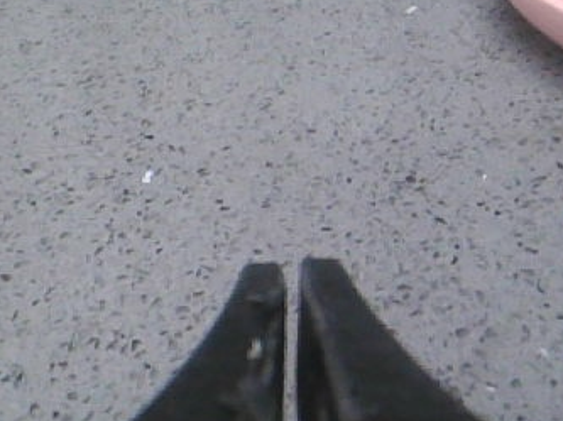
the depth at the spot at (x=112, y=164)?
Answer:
The spot at (x=112, y=164) sits about 22.6 cm away.
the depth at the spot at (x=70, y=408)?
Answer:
The spot at (x=70, y=408) sits about 16.6 cm away.
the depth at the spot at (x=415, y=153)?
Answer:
The spot at (x=415, y=153) sits about 22.3 cm away.
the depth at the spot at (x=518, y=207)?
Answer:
The spot at (x=518, y=207) sits about 20.4 cm away.
